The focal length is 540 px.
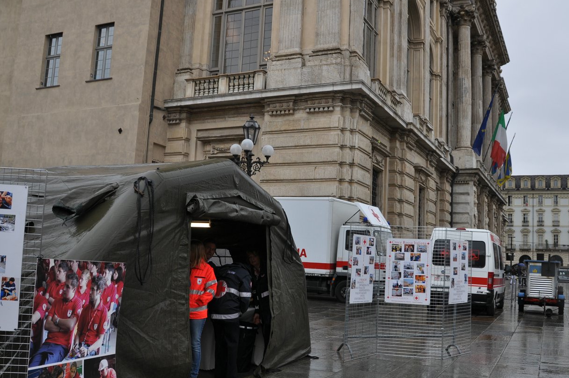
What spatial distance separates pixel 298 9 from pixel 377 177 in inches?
317

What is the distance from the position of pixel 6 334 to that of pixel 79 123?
68.6 ft

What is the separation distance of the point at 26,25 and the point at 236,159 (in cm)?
1574

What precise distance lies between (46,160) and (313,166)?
12.5m

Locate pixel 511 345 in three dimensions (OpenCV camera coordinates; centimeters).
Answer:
(477, 330, 1114)

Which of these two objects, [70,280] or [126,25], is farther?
[126,25]

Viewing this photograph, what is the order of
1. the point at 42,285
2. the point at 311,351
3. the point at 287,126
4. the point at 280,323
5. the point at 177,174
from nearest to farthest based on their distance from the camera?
the point at 42,285, the point at 177,174, the point at 280,323, the point at 311,351, the point at 287,126

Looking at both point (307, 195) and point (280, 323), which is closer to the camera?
point (280, 323)

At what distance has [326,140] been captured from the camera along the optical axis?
66.9 ft

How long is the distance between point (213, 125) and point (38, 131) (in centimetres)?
828

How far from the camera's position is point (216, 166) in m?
7.45

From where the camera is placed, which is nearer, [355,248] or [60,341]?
[60,341]

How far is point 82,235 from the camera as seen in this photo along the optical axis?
19.2ft

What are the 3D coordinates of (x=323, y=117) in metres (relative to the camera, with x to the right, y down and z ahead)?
(1.48, -2.71, 20.66)

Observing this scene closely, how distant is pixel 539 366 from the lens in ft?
29.4

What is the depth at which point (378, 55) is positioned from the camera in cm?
2525

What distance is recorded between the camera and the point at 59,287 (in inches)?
188

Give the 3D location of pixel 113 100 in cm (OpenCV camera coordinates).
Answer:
(-724, -374, 2359)

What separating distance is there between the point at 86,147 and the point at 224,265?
18235 millimetres

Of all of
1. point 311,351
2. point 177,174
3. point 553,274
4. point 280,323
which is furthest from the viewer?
point 553,274

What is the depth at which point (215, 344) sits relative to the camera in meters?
7.79

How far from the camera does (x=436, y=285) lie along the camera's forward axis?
10319 millimetres

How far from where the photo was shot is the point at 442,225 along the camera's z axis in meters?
33.9
